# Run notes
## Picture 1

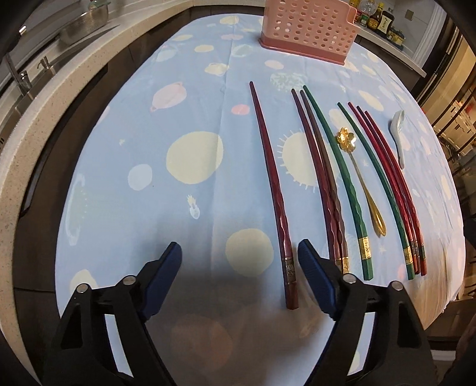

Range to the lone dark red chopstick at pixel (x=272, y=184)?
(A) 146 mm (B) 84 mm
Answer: (A) 146 mm
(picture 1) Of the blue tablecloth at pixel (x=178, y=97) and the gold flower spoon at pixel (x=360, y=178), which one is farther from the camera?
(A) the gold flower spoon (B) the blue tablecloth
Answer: (B) the blue tablecloth
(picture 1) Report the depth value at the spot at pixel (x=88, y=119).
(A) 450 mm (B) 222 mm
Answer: (B) 222 mm
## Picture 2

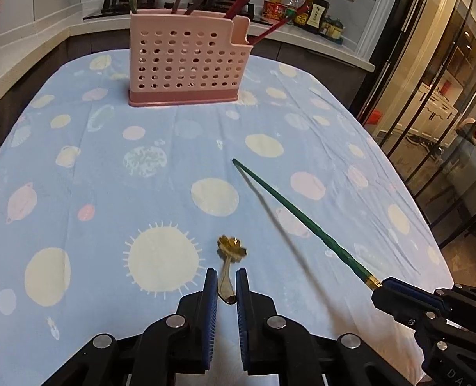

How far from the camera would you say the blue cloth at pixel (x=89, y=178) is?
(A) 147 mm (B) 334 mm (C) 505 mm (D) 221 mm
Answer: (D) 221 mm
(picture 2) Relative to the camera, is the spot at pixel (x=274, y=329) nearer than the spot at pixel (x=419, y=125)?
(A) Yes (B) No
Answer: (A) Yes
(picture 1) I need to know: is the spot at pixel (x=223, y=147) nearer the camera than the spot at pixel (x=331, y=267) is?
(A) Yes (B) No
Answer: (B) No
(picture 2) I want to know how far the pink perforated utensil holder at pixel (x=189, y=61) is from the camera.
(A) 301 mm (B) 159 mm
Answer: (A) 301 mm
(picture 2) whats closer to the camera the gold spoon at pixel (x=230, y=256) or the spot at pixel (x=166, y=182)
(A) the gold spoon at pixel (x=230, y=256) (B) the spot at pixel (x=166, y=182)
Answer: (A) the gold spoon at pixel (x=230, y=256)
